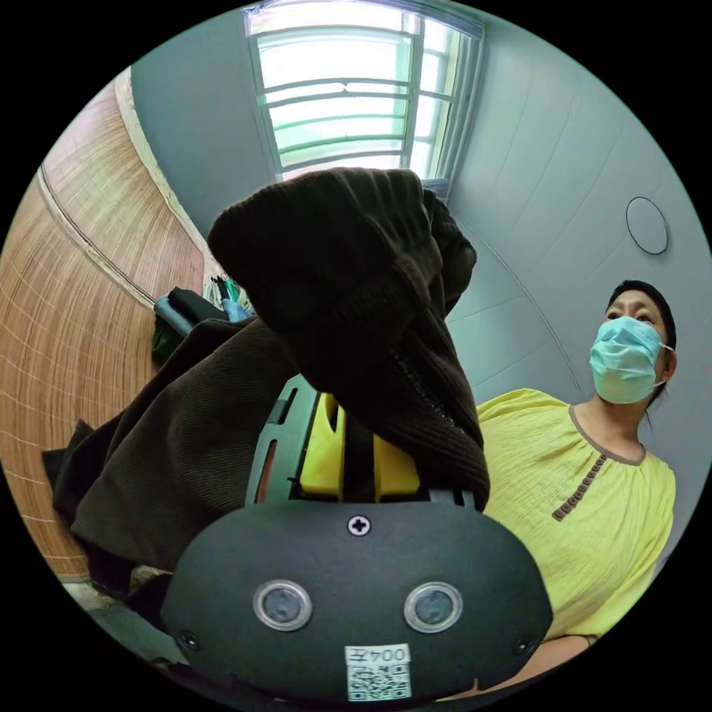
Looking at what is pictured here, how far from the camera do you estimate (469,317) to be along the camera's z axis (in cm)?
153.1

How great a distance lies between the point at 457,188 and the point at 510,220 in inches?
33.41

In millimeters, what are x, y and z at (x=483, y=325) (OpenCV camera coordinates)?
(1022, -305, 1500)

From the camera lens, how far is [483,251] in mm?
1802

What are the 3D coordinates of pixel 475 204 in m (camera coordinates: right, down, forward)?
(1.289, -1.742, 1.686)

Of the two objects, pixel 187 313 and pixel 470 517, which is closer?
pixel 470 517

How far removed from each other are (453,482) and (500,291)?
213.7 centimetres

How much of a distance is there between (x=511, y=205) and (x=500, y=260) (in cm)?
60.4

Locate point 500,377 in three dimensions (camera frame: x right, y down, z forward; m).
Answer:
(1.068, 0.112, 1.344)

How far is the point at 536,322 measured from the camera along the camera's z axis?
4.808 ft

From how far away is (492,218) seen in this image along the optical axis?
1578mm

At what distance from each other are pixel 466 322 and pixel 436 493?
172.0 cm

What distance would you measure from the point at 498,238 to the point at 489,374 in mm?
1461

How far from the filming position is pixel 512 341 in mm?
1432

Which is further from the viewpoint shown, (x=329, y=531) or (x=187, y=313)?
(x=187, y=313)

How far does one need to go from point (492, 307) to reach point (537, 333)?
0.488 m

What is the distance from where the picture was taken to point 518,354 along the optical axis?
1.390 m

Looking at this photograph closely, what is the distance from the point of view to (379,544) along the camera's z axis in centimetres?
4.2

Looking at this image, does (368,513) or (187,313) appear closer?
(368,513)

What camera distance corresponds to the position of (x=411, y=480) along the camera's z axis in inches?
2.58

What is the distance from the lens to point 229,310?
2.141ft
